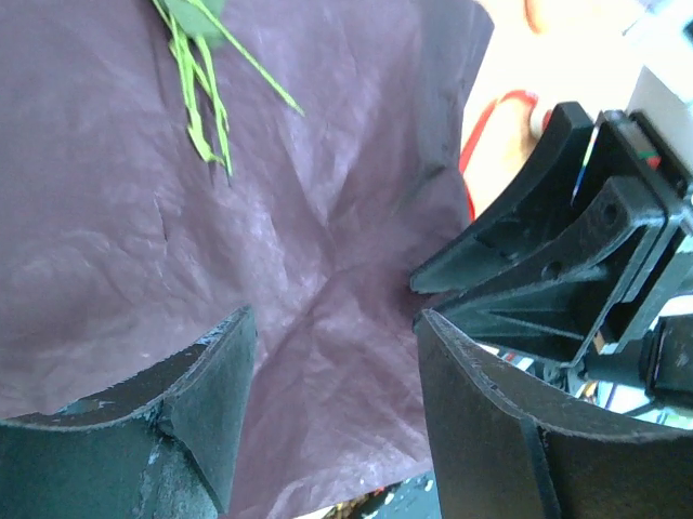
Say which is more distant from the camera: the surface at (x=418, y=248) or the surface at (x=461, y=370).
=> The surface at (x=418, y=248).
Any idea how far the surface at (x=554, y=92) is from the surface at (x=418, y=248)? Round it.
=> 10 inches.
How far from the camera would you say the surface at (x=290, y=137) is? Round it.
=> 9 inches.
Camera distance of the surface at (x=420, y=264)? Round it.
=> 11 inches.
Between the surface at (x=554, y=92) and the surface at (x=51, y=260), which is nearer the lens?
=> The surface at (x=51, y=260).
How far apart are the surface at (x=420, y=264) and the surface at (x=51, y=260) in real space, point to point? Round it.
=> 8 inches.
